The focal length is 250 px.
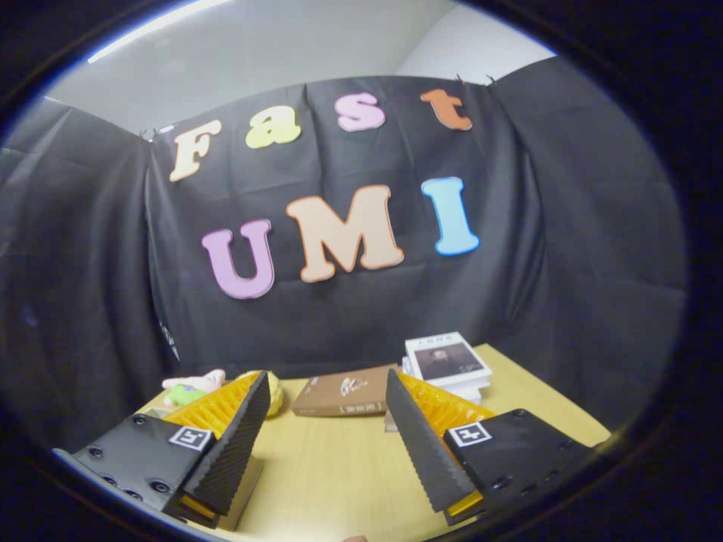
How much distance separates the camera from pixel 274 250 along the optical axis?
0.866 meters

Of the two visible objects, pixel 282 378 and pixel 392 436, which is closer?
pixel 392 436

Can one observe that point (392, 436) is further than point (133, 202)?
No

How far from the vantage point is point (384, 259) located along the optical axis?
855 millimetres

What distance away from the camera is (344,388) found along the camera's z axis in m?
0.559

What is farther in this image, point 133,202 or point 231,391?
point 133,202

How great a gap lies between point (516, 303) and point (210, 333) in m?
1.270

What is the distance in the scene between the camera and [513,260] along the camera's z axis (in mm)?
818

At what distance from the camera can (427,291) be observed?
2.805 feet

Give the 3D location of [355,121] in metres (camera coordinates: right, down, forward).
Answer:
(-0.005, -0.684, 0.816)

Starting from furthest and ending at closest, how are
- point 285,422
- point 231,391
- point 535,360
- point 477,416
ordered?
point 535,360
point 285,422
point 231,391
point 477,416

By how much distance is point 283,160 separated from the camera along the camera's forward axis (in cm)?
83.6

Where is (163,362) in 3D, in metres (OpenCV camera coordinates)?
(-0.847, 0.454, 0.746)

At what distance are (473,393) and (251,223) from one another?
0.936 metres

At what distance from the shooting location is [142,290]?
0.729 meters

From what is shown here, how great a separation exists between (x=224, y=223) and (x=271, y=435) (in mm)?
874

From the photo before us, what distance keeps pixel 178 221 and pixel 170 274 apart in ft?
0.904

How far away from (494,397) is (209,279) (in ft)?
3.573

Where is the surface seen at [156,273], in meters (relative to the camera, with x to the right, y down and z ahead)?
(-0.893, 0.002, 0.811)

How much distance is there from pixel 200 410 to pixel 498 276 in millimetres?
945

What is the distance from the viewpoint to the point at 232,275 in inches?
34.58

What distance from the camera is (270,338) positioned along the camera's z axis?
2.915ft

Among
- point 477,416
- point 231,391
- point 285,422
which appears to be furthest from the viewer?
point 285,422
